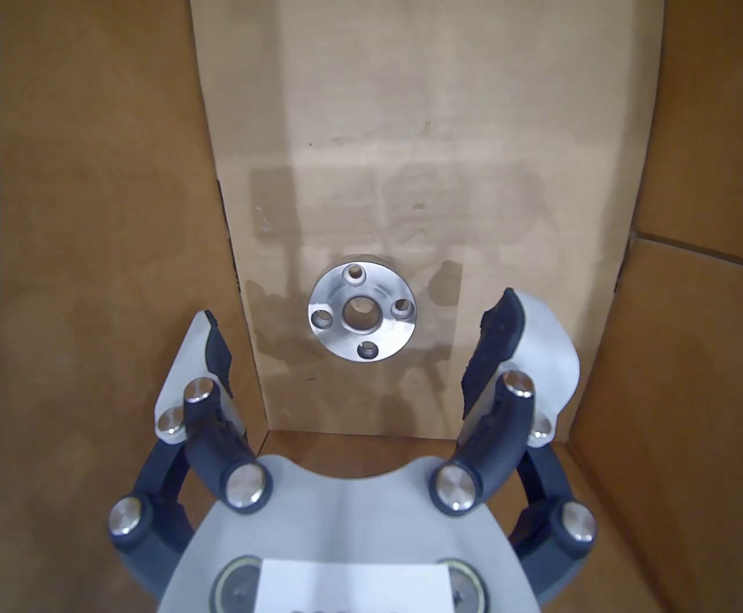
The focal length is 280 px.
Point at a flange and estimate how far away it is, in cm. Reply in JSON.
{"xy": [336, 299], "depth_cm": 14.3}
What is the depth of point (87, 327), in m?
0.086
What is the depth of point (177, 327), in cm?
12.3
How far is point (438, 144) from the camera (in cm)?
12.8
